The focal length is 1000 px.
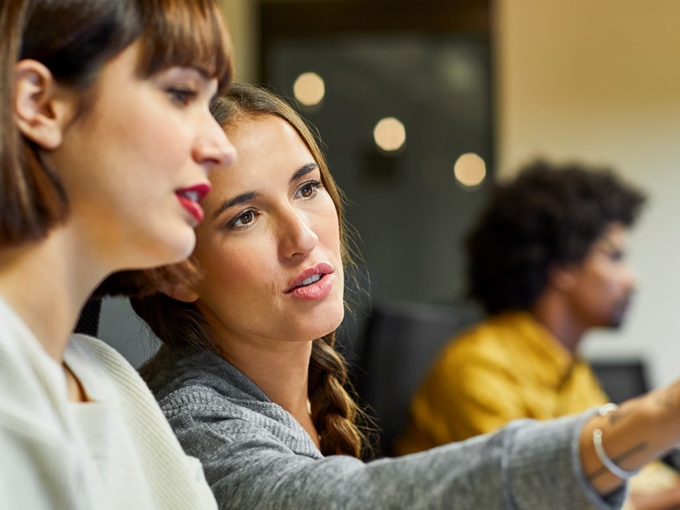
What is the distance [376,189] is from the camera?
13.2 ft

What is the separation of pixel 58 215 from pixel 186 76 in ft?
0.43

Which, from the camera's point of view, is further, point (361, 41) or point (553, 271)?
point (361, 41)

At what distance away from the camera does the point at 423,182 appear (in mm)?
3987

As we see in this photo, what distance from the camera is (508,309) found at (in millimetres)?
2477

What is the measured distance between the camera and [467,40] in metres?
3.96

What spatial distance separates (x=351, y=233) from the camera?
1122 mm

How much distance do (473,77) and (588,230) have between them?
1.51 m

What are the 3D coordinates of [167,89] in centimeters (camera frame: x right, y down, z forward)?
(-12, -11, 68)

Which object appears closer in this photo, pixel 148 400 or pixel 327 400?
pixel 148 400

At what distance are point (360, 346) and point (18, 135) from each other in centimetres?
195

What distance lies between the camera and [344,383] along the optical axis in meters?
1.07

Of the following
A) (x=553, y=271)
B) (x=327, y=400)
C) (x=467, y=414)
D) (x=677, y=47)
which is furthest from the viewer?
(x=677, y=47)

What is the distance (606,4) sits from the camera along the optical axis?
366 cm

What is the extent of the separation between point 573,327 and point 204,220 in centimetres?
183

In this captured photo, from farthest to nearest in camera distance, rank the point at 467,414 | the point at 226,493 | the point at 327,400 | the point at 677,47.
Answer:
the point at 677,47, the point at 467,414, the point at 327,400, the point at 226,493

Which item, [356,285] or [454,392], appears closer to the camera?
[356,285]

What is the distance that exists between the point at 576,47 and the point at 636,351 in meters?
1.15

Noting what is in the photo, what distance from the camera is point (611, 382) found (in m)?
3.18

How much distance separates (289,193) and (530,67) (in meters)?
3.00

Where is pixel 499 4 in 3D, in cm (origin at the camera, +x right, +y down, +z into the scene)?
(61, -96, 380)

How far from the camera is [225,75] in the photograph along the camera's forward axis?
73cm

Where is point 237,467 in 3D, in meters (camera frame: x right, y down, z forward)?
(-0.08, 0.16, 0.76)
